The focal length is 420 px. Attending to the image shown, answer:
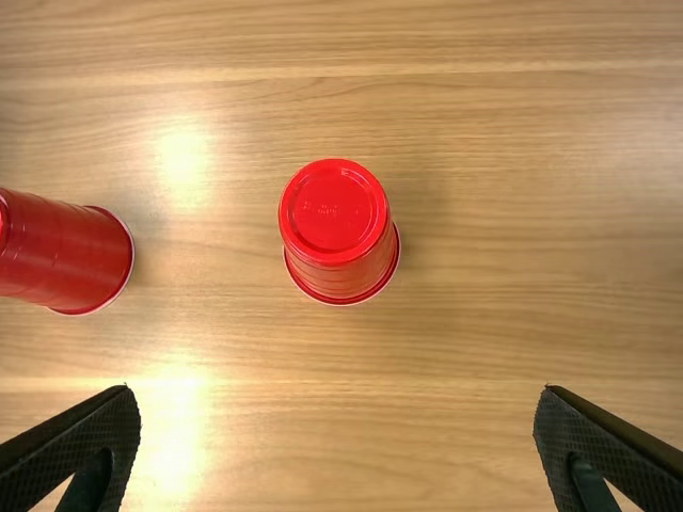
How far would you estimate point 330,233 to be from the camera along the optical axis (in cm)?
23.1

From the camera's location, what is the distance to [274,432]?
1.059 ft

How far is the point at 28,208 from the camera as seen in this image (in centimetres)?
26.7

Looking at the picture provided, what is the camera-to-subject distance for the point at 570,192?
0.339 metres

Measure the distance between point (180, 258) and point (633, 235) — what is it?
14.63 inches

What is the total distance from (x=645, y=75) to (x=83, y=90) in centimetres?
50.0

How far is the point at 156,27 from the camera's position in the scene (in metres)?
0.386

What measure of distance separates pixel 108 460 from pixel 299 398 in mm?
252

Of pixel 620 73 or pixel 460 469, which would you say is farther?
pixel 620 73

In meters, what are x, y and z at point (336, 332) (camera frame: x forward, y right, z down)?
(0.332, 0.002, 0.060)

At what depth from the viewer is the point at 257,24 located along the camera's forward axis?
38.0cm

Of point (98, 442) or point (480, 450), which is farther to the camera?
point (480, 450)

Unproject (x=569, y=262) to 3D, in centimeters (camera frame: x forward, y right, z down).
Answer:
(33.0, 18.8, 0.4)

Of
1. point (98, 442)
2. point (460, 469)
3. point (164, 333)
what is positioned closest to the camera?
point (98, 442)

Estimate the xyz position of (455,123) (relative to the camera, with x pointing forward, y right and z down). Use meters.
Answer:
(0.354, 0.103, -0.116)

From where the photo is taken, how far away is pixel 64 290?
1.005 feet

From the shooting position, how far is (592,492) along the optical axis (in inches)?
3.10

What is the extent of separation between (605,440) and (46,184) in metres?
0.438

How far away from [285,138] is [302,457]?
0.862ft

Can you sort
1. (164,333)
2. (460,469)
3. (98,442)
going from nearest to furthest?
(98,442) < (460,469) < (164,333)

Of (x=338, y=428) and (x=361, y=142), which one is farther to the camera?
(x=361, y=142)

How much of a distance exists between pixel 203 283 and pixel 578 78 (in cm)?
36.5

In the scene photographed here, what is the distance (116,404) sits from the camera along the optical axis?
0.087m
